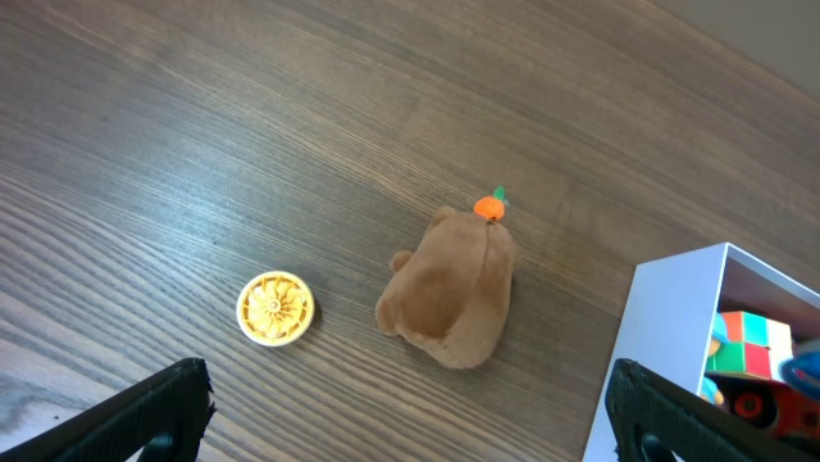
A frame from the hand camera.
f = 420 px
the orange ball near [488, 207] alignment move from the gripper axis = 2.3 in right and 2.0 in down
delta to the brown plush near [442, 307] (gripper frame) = 0.8 in right, 3.1 in down and 5.4 in forward
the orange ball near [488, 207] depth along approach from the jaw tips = 8.7 in
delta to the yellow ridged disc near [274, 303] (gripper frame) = 3.6 in left, 3.8 in down and 6.4 in forward
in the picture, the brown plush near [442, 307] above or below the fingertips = above
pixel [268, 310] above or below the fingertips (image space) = above
